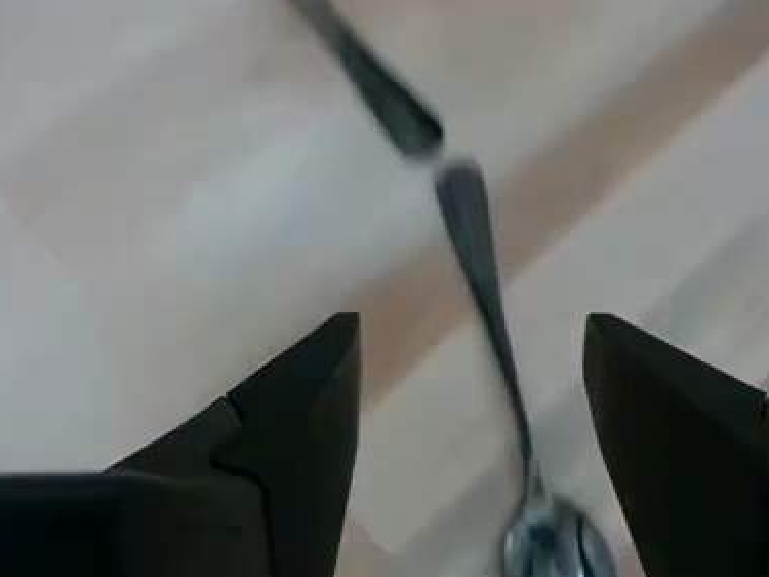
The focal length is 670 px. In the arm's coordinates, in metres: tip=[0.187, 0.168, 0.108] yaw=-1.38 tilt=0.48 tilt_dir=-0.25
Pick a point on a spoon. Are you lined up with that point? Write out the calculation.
Spoon: at (554, 543)
Spot straight below the gripper: (370, 313)
Gap right in the image ≈ 0.064 m
Gap up in the image ≈ -0.080 m
Image right, in the arm's axes = (cos(yaw), sin(yaw)) = (cos(-1.38), sin(-1.38)) = (0.190, -0.982)
Image up, in the arm's axes = (-sin(yaw), cos(yaw)) = (0.982, 0.190)
Move = gap right × image right + gap up × image up = 0.064 × (0.190, -0.982) + (-0.080) × (0.982, 0.190) = (-0.066, -0.078) m
Target = tip + move = (0.187, 0.168) + (-0.066, -0.078) = (0.121, 0.090) m
Distance to move = √((-0.066)² + (-0.078)²) = 0.102 m
Lined up (within 0.02 m)? 0.102 ≥ 0.02, so no
